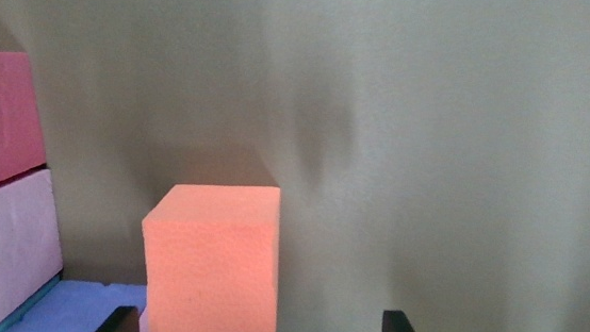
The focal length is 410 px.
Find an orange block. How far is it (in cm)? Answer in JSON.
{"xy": [212, 235], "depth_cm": 16.8}
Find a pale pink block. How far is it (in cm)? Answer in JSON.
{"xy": [1, 241], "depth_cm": 19.0}
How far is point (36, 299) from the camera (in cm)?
21.9
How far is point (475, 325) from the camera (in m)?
0.26
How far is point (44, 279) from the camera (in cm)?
22.3
